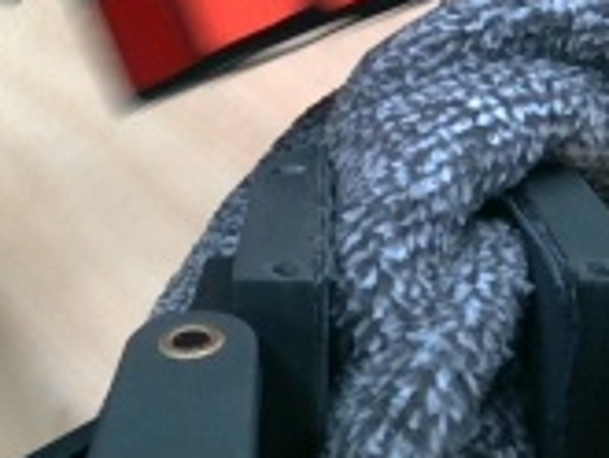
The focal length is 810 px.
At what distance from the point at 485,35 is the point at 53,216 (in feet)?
0.849

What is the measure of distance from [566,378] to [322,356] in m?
0.023

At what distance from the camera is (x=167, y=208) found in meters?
0.324

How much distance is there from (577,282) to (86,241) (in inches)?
10.19

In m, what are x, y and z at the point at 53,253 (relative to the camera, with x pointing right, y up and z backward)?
(-0.092, -0.008, -0.303)

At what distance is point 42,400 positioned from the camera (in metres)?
0.252

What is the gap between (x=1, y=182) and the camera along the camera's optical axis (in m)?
0.336

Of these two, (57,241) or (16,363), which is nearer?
(16,363)

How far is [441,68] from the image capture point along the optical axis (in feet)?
0.300

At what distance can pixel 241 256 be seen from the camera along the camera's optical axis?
77 mm

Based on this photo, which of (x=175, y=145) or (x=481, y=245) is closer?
(x=481, y=245)

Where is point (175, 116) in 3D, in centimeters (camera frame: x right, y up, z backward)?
(-6.0, 5.3, -37.8)

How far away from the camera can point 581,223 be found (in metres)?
0.081

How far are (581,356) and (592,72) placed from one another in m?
0.035

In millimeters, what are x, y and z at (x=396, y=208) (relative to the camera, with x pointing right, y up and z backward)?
(10, 2, -83)

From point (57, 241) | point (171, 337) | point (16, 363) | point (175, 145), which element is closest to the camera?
point (171, 337)

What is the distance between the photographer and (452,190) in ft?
0.276

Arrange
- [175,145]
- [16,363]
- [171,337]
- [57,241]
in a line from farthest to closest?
1. [175,145]
2. [57,241]
3. [16,363]
4. [171,337]

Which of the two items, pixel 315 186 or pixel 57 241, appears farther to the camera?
pixel 57 241

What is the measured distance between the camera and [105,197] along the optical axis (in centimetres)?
33.0

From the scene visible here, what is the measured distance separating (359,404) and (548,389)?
1.9 cm

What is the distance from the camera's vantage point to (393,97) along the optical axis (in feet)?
0.300
